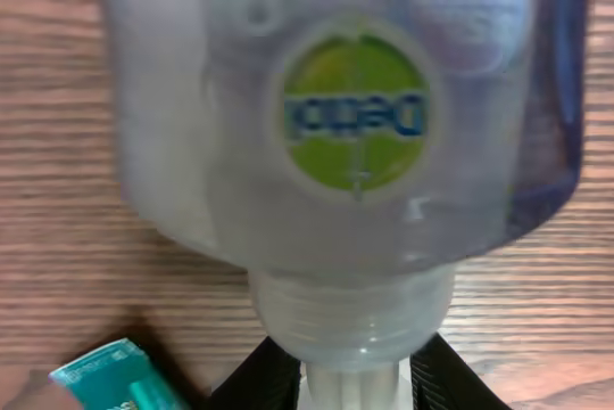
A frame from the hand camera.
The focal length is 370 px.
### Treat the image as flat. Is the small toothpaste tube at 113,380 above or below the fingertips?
below

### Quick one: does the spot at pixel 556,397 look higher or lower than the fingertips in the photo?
lower

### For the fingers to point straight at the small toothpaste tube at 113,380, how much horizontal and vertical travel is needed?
left 0.071 meters, then down 0.021 meters

